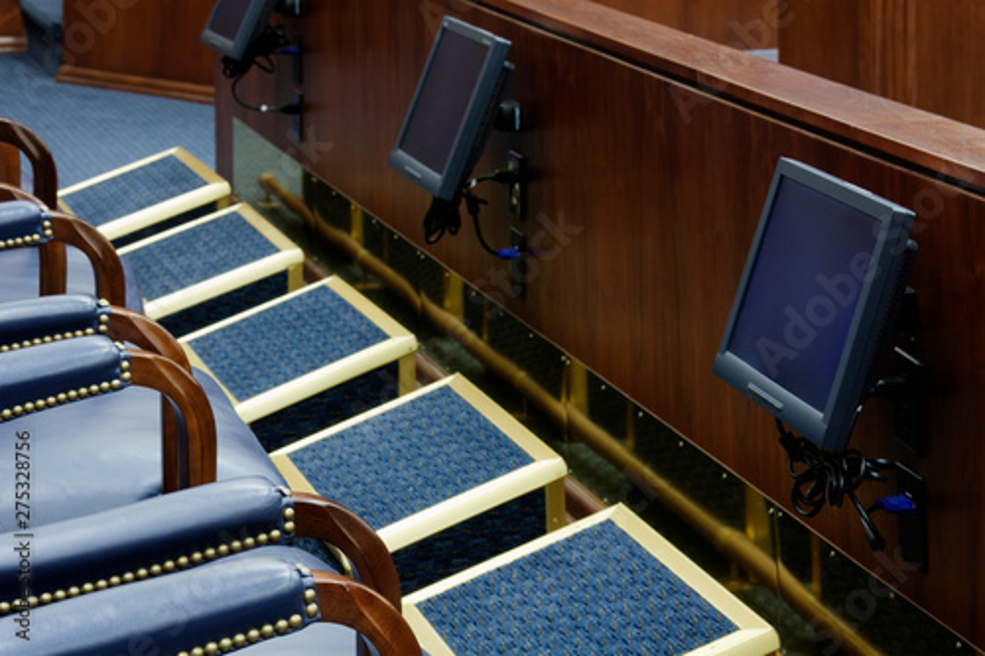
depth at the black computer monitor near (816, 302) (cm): 268
